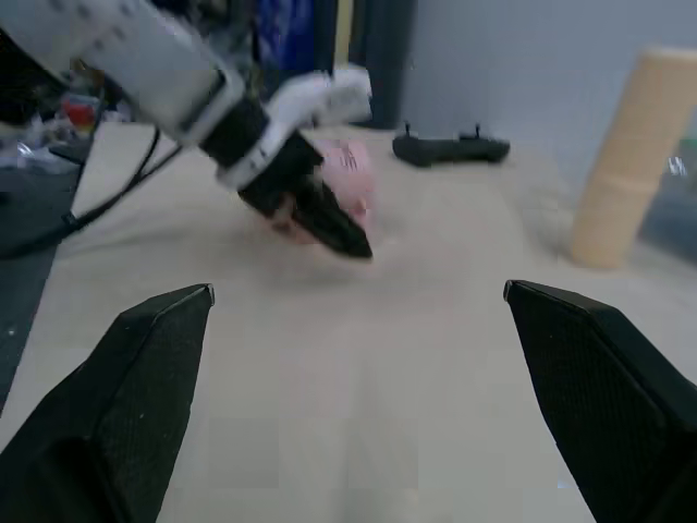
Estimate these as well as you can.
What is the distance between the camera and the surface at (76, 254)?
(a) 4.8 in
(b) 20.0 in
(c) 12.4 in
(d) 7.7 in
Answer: c
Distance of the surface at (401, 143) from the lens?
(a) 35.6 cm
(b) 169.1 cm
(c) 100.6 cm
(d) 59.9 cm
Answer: d
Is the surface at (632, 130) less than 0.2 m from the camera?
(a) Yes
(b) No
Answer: b
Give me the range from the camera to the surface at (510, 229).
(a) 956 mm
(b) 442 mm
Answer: b
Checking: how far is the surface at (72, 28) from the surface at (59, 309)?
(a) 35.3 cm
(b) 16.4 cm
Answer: b
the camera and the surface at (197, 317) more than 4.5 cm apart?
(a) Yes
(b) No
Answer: a
